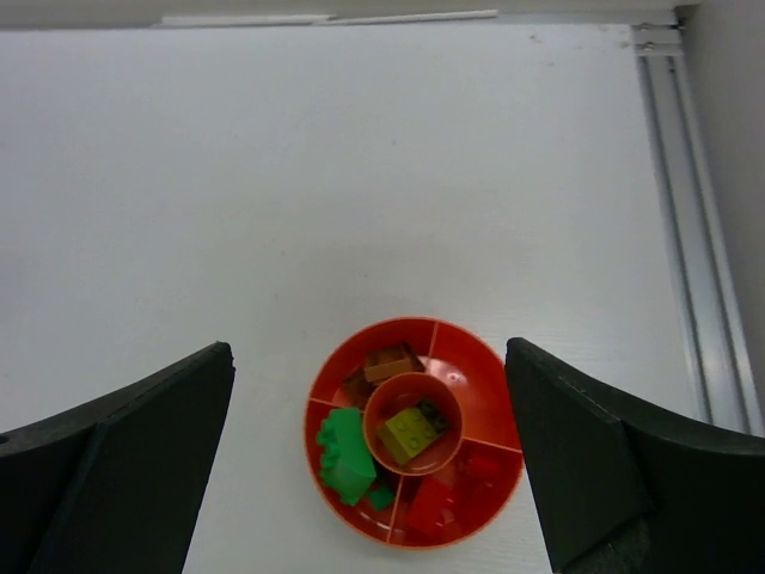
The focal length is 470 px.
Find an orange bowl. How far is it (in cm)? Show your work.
Location: (473, 460)
Opposite edges: (386, 322), (434, 547)
Apparent size = sqrt((434 - 386)**2 + (547 - 322)**2) = 230 px
Physical size ~ 14.7 cm
Depth = focal length * physical size / apparent size = 470 * 14.7 / 230 = 30.0 cm
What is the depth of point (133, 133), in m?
0.527
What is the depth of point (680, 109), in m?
0.514
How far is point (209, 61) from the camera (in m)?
0.556
